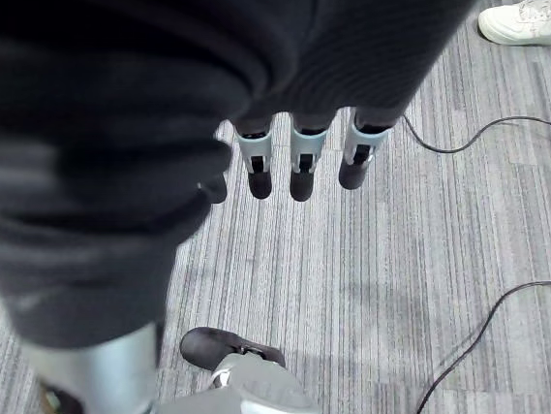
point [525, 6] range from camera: 89.1 cm
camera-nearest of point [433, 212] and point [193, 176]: point [193, 176]
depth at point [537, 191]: 74.7 cm
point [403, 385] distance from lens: 58.6 cm
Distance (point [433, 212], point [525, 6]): 67.4 cm
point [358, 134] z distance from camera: 14.4 cm
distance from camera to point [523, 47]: 91.8 cm
